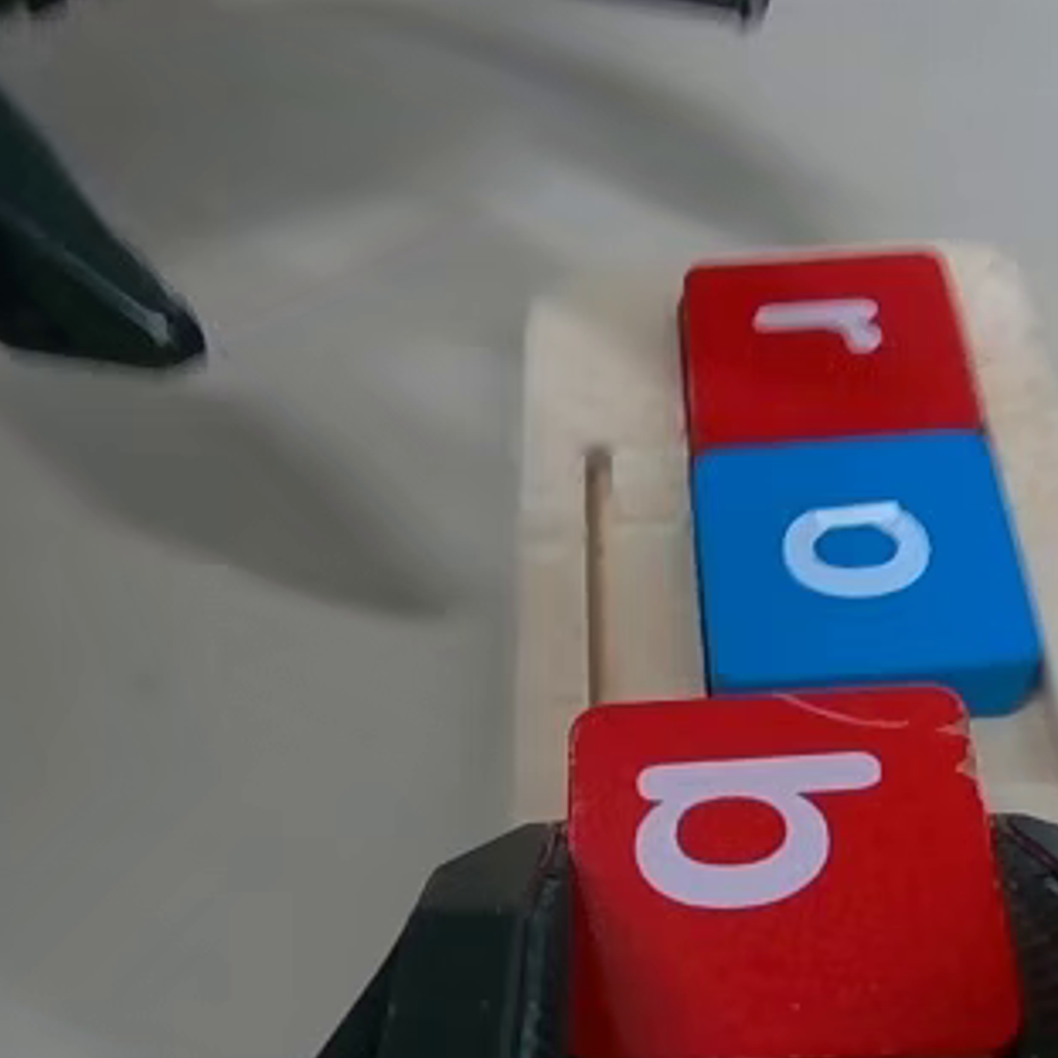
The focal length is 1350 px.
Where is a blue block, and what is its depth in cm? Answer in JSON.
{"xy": [855, 559], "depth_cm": 13.1}
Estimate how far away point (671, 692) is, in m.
0.13
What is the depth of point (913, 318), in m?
0.15
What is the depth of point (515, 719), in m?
0.13
